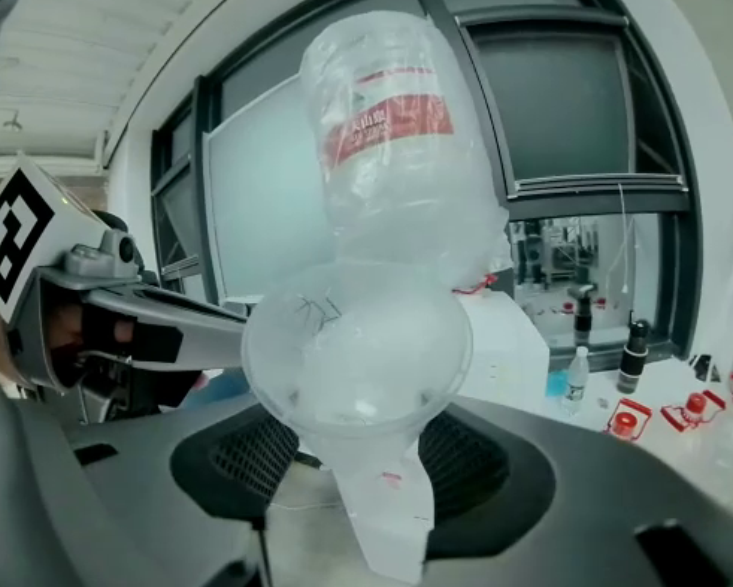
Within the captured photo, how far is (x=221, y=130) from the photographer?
3.977ft

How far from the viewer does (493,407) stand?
2.57 inches

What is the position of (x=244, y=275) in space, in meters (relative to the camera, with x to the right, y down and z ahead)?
(-0.795, -0.114, 1.357)

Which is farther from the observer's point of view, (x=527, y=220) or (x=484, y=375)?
(x=527, y=220)

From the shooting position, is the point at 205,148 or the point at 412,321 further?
the point at 205,148

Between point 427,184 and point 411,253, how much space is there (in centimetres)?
8.5

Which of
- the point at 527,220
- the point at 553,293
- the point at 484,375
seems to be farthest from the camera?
the point at 553,293

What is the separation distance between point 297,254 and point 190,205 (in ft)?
3.88

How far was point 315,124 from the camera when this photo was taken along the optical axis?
302 mm

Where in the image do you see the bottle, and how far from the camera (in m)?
(388,132), 0.226 m

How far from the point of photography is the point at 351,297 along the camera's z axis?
89 mm

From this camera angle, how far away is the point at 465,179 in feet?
0.78

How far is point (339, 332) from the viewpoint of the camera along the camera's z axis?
9.4cm

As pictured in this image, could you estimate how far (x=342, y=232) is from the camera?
305 mm

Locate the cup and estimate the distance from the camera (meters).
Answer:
(359, 351), 0.096 meters

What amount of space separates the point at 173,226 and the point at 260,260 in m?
1.23

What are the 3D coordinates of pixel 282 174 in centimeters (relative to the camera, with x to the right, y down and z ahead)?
(-44.9, -64.2, 108.5)

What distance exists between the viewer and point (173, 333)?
0.301ft

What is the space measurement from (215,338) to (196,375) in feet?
0.20
